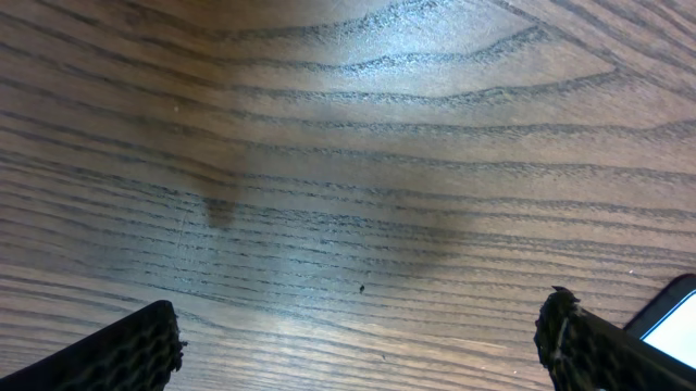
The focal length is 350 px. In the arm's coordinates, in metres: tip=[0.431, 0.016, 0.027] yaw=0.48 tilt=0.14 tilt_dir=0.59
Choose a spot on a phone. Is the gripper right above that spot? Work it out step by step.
Phone: at (663, 325)
Spot straight below the gripper: (333, 250)
Gap right in the image ≈ 0.152 m
Gap up in the image ≈ -0.050 m
Image right, in the arm's axes = (cos(yaw), sin(yaw)) = (cos(0.48), sin(0.48)) = (0.887, 0.462)
Image up, in the arm's axes = (-sin(yaw), cos(yaw)) = (-0.462, 0.887)
Move = gap right × image right + gap up × image up = 0.152 × (0.887, 0.462) + (-0.050) × (-0.462, 0.887) = (0.158, 0.026) m
Goal = tip + move = (0.431, 0.016) + (0.158, 0.026) = (0.589, 0.042) m
Distance to move = √(0.158² + 0.026²) = 0.160 m
Lined up (within 0.02 m)? 0.160 ≥ 0.02, so no
